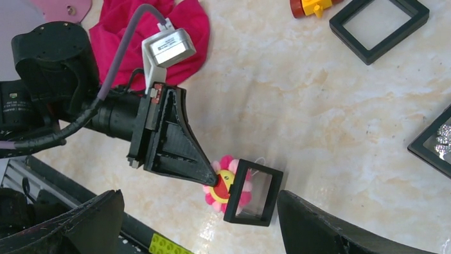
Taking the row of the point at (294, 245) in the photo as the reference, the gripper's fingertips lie above it.
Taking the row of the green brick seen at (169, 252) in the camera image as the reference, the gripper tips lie above it.
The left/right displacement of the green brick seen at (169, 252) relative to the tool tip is 5.0 cm left.
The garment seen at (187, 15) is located 39.0 cm from the end effector's fingertips.
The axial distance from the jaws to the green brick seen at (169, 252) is 8.2 cm.
